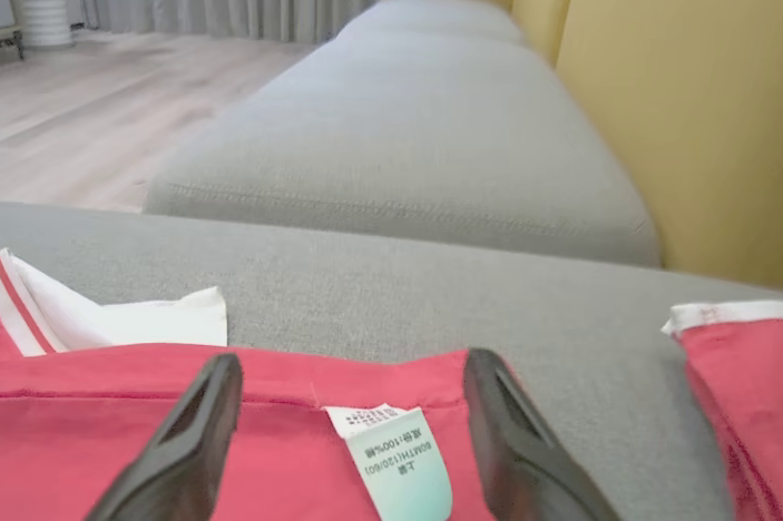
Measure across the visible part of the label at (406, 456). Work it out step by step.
Actual size ≈ 2.5 cm
Edge pixels: (361, 479), (435, 443)
Size in pixels = √((435 - 361)² + (479 - 443)²) = 82 px
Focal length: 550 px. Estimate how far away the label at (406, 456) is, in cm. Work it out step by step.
Distance = focal length × actual size / size in pixels = 550 × 2.5 / 82 = 16.8 cm
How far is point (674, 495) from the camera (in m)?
0.21
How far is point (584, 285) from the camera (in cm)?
34.2
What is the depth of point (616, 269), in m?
0.38
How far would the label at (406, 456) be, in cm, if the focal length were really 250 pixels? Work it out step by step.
Distance = focal length × actual size / size in pixels = 250 × 2.5 / 82 = 7.6 cm
